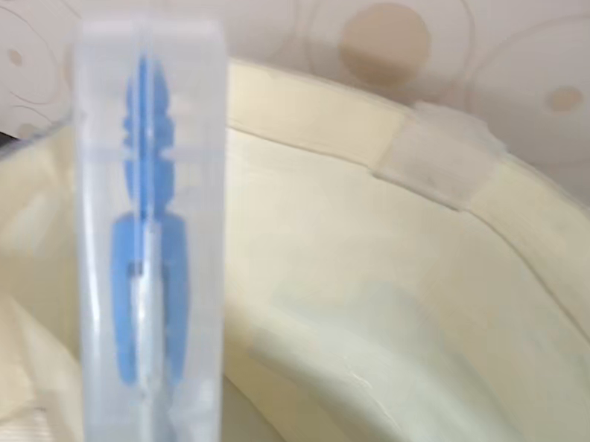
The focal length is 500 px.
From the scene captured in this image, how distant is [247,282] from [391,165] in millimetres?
112

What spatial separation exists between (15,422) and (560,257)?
21.0 centimetres

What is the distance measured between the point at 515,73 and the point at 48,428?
33.8 cm

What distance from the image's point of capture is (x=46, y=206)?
0.21m

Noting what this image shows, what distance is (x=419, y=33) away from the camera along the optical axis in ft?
1.21

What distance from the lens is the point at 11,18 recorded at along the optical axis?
1.457 feet

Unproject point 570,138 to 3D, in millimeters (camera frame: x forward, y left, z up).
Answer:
(394, -165, 45)

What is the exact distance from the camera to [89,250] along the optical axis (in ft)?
0.18

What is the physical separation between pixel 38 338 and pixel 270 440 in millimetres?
273

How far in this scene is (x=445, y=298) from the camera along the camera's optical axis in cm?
26.6

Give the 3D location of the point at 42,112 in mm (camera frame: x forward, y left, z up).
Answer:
(523, 279, 116)

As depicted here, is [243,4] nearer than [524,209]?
No

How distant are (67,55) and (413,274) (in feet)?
1.22

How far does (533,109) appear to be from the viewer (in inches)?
15.25

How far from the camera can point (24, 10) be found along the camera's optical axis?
43.3 cm

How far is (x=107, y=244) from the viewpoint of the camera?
55mm

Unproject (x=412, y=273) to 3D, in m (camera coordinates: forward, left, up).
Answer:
(0.274, -0.054, -0.026)

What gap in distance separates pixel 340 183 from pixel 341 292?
73 millimetres

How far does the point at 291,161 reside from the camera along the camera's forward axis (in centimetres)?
24.2
